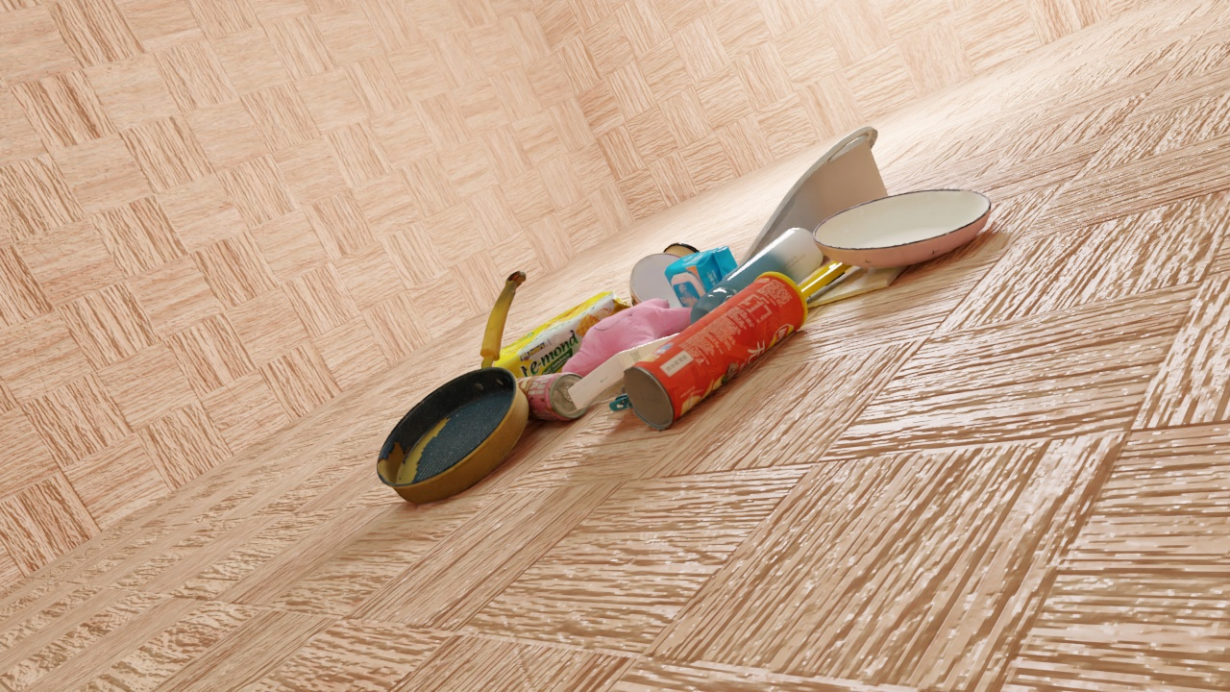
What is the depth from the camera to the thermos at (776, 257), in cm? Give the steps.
Edge pixels: (691, 321), (812, 233)
Real size across the line of sight ≈ 17.8 cm
Size in pixels = sqrt((812 - 691)^2 + (321 - 233)^2) = 150 px
Focal length ≈ 880 px
Depth = focal length * real size / size in pixels = 880 * 17.8 / 150 = 104.4 cm
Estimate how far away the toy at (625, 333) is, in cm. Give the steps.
Edge pixels: (561, 369), (690, 309)
Real size across the line of sight ≈ 18.9 cm
Size in pixels = sqrt((690 - 561)^2 + (369 - 309)^2) = 142 px
Depth = focal length * real size / size in pixels = 880 * 18.9 / 142 = 117.1 cm
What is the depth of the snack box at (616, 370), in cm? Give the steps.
Edge pixels: (574, 405), (674, 335)
Real size across the line of sight ≈ 13.2 cm
Size in pixels = sqrt((674 - 574)^2 + (405 - 335)^2) = 122 px
Depth = focal length * real size / size in pixels = 880 * 13.2 / 122 = 95.2 cm
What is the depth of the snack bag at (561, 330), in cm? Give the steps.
Edge pixels: (510, 371), (627, 302)
Real size across the line of sight ≈ 21.3 cm
Size in pixels = sqrt((627 - 510)^2 + (371 - 302)^2) = 136 px
Depth = focal length * real size / size in pixels = 880 * 21.3 / 136 = 137.8 cm
